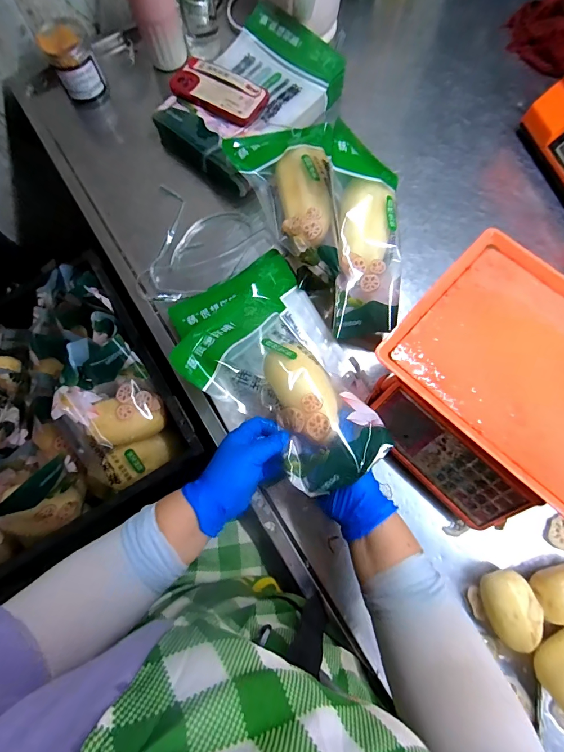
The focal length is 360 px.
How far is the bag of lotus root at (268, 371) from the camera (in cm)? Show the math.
Opposite edges: (214, 285), (340, 488)
Physical size ≈ 32.1 cm
Size in the image = √((340 - 214)² + (488 - 285)²) = 239 px
Distance from the camera = focal length × physical size / size in the image = 360 × 32.1 / 239 = 48.4 cm
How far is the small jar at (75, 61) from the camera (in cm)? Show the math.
Opposite edges: (51, 21), (96, 100)
Physical size ≈ 16.2 cm
Size in the image = √((96 - 51)² + (100 - 21)²) = 91 px
Distance from the camera = focal length × physical size / size in the image = 360 × 16.2 / 91 = 64.1 cm
